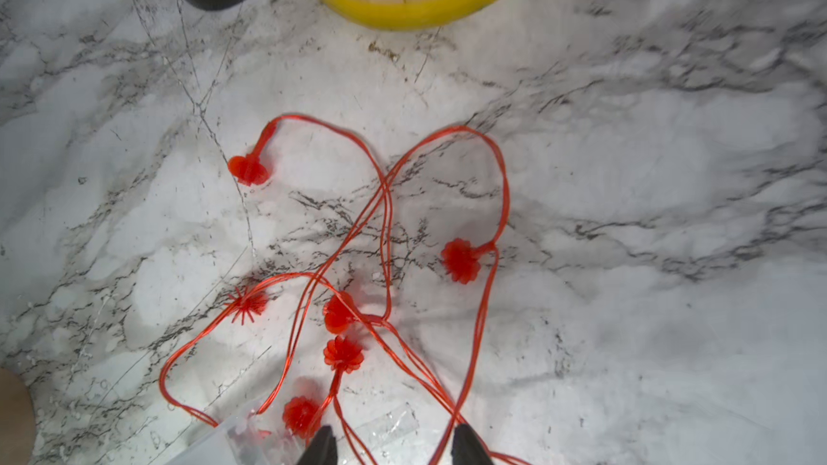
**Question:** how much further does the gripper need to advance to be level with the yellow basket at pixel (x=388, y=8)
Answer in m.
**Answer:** 0.130

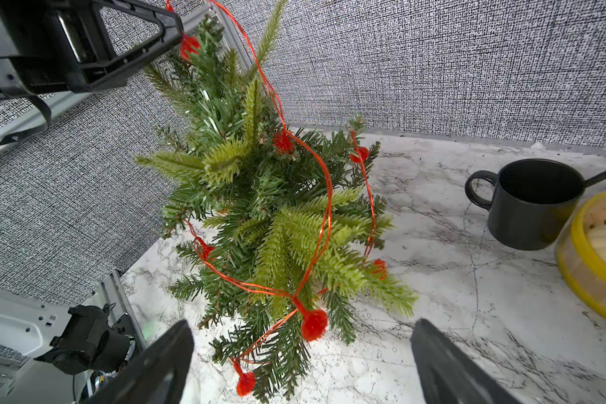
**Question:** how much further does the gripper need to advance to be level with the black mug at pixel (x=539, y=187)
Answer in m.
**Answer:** 0.248

